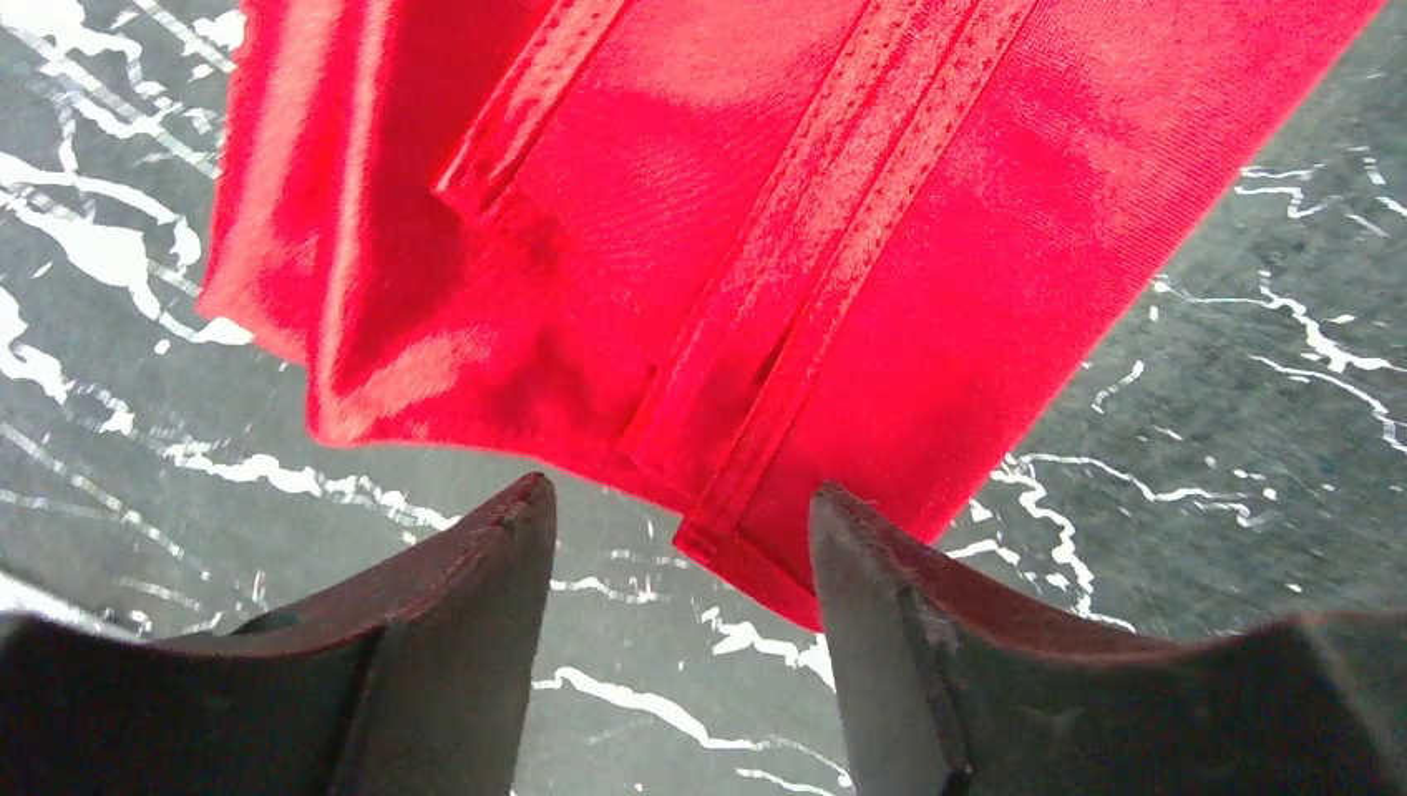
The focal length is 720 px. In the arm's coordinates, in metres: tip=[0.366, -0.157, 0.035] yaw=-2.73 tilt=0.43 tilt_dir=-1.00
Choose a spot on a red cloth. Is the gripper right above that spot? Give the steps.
Red cloth: pixel (715, 249)
Where the gripper would land: (680, 481)
Gap right in the image ~ 0.006 m
Gap up in the image ~ 0.047 m
Image right, in the arm's axes = (cos(yaw), sin(yaw)) = (cos(-2.73), sin(-2.73)) = (-0.916, -0.400)
Image up, in the arm's axes = (-sin(yaw), cos(yaw)) = (0.400, -0.916)
Move = gap right * image right + gap up * image up = 0.006 * (-0.916, -0.400) + 0.047 * (0.400, -0.916) = (0.013, -0.045) m
New position = tip + move = (0.366, -0.157) + (0.013, -0.045) = (0.379, -0.202) m
Length of the move = sqrt(0.013**2 + (-0.045)**2) = 0.047 m
Lined up (within 0.02 m)? 0.047 >= 0.02, so no
